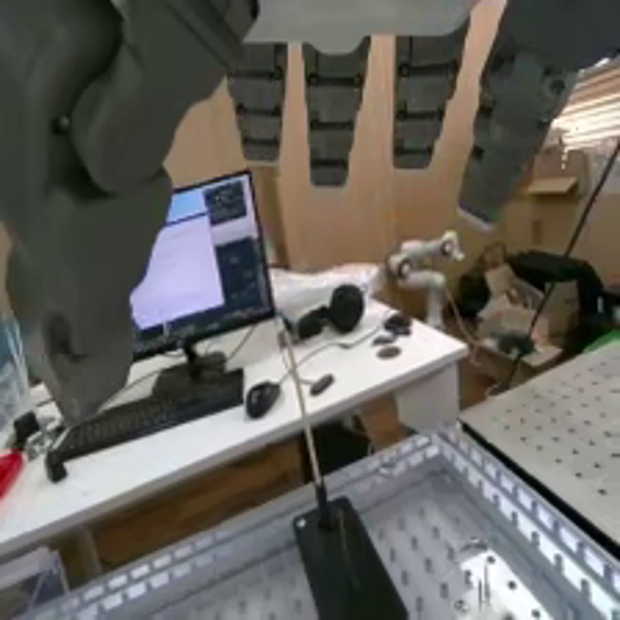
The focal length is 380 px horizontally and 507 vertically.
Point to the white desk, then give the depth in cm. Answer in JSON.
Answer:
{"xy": [242, 435], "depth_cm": 75.5}

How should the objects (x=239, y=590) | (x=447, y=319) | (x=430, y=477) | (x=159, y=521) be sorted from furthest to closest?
(x=447, y=319)
(x=159, y=521)
(x=430, y=477)
(x=239, y=590)

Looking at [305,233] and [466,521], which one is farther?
[305,233]

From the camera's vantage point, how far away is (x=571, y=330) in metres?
2.139

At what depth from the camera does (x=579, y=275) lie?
2106mm

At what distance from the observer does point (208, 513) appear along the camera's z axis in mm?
1809

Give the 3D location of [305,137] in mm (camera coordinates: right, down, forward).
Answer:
(-55, -870, 2547)

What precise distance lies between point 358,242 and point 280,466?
4.382 ft

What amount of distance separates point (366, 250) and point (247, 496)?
154.2 cm

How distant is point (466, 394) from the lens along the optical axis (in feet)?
7.005

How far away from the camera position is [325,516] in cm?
41.2

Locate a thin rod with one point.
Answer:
[305,416]

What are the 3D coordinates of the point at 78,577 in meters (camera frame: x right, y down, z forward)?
(-0.969, 0.834, 1.550)

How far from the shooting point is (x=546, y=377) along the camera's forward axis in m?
0.564

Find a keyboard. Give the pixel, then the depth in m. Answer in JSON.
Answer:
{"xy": [153, 413], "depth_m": 0.897}

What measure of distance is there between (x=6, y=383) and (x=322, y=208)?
1979 mm

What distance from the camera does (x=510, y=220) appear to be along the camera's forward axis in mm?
3107

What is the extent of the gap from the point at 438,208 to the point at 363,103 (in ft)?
2.815

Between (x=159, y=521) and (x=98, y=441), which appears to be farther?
(x=159, y=521)

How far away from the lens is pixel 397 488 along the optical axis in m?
0.446

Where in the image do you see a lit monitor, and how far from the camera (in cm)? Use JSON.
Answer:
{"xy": [208, 264], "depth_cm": 104.3}
